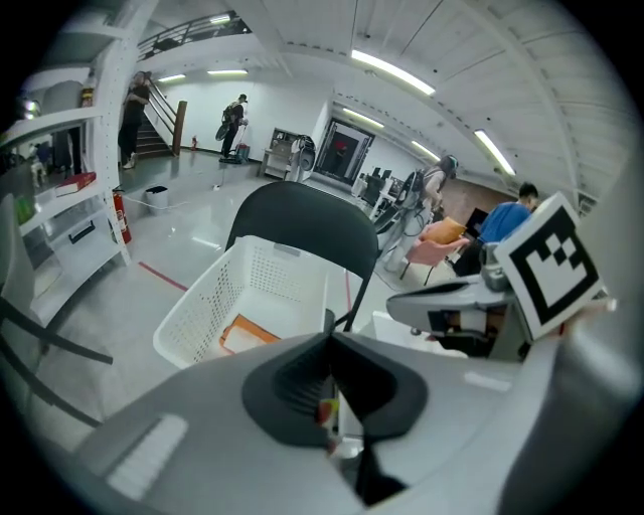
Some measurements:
camera to point <235, 292> distance pls
Reply in plain English.
Answer: In this image, the depth of point <235, 292> is roughly 0.42 metres.
How far into the scene is point <406, 231>, counting from the camera? Reply in plain English.
Answer: Along the camera's viewing axis, point <406, 231> is 1.70 metres out.
Which is closer to the camera if you compare point <280, 238> and point <240, 186>? Reply in plain English.
Answer: Of point <280, 238> and point <240, 186>, the camera is closer to point <280, 238>.
Point <230, 202> is how far from the camera? Reply in plain English.
Answer: The distance between the lens and point <230, 202> is 1.89 metres.
Find the real distance, not the image one, between point <230, 202> and point <273, 236>. Reply in plain English.
Answer: Point <230, 202> and point <273, 236> are 2.04 metres apart.
